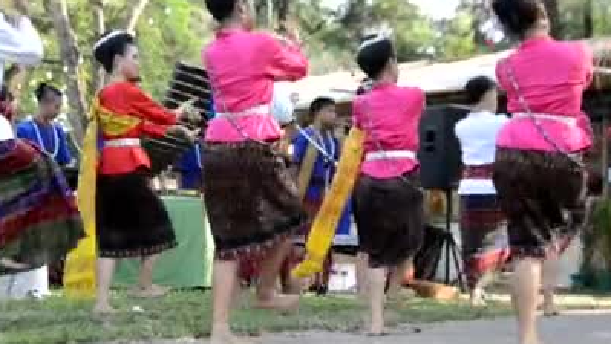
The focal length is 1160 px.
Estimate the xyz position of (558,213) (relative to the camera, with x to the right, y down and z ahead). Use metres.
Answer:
(1.23, 0.20, 5.73)

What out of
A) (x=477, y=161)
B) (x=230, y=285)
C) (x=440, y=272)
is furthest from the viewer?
(x=440, y=272)

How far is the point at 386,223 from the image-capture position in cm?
660

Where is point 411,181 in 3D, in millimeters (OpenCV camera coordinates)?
(614, 53, 6789)

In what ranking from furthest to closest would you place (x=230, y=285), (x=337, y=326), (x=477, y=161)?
(x=477, y=161) → (x=337, y=326) → (x=230, y=285)

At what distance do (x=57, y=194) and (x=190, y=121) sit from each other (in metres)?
2.05

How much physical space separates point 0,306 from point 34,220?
44.5 inches

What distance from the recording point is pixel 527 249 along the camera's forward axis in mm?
5544

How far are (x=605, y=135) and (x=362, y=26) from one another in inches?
928

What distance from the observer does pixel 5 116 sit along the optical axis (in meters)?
6.49

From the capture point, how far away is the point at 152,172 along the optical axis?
8402mm

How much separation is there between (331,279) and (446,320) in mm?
4181

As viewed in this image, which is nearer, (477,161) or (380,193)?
(380,193)

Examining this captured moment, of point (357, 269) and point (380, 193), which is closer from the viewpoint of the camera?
point (380, 193)

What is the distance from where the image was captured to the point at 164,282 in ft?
33.7

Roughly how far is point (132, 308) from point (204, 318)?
84 cm

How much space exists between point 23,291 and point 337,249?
11.0 ft

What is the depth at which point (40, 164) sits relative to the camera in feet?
20.2

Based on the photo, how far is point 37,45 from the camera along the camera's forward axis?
5.93 m

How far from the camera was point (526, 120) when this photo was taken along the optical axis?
222 inches

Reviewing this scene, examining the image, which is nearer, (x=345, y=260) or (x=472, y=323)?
(x=472, y=323)

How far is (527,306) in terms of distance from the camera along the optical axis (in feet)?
18.0

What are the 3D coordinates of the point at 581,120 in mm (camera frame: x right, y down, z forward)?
(1380, -261, 5879)
